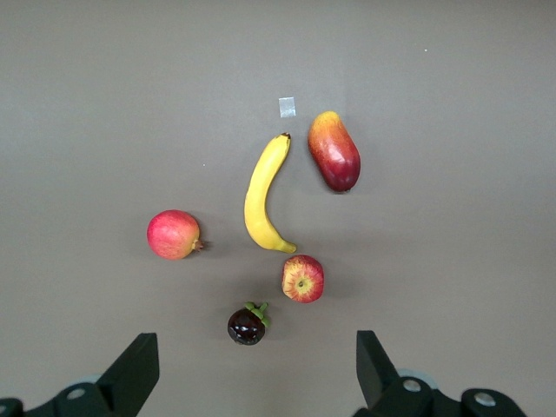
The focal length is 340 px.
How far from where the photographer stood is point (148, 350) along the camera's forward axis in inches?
5.46

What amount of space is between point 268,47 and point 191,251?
0.339m

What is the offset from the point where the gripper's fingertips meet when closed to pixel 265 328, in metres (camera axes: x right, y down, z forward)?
(-0.015, 0.129, 0.389)

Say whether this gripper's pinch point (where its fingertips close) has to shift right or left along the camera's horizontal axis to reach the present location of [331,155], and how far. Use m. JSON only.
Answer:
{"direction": "right", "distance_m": 0.083}

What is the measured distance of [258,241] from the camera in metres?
0.533

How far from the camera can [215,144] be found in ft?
1.784

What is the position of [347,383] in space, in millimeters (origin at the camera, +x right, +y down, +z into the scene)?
(119, 304, 594)

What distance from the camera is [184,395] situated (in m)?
0.610

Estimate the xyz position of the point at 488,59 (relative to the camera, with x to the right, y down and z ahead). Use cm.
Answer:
(31.9, -23.4, 51.1)

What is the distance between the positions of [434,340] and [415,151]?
0.326 m

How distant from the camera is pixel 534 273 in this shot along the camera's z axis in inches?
21.82

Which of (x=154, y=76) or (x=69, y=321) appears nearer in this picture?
(x=154, y=76)

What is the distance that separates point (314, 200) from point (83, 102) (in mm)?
406

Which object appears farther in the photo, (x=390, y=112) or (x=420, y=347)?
(x=420, y=347)

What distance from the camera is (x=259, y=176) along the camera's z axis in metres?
0.509

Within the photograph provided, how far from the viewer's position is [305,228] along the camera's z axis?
21.92 inches

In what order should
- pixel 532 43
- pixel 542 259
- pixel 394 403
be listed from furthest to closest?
pixel 542 259
pixel 532 43
pixel 394 403

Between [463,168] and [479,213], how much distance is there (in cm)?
7.8

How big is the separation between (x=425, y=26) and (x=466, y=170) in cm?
23.2

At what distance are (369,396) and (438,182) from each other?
0.481m

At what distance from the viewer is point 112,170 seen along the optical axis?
0.555 meters

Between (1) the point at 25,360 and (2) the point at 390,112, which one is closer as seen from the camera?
(2) the point at 390,112

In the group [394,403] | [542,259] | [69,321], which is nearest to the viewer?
[394,403]

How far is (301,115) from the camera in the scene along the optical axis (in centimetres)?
53.2

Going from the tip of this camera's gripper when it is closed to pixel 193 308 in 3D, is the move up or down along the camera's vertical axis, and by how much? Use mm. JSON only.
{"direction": "down", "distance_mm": 106}

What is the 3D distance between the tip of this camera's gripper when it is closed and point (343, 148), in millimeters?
370

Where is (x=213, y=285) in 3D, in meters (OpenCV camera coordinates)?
(-0.116, 0.125, 0.577)
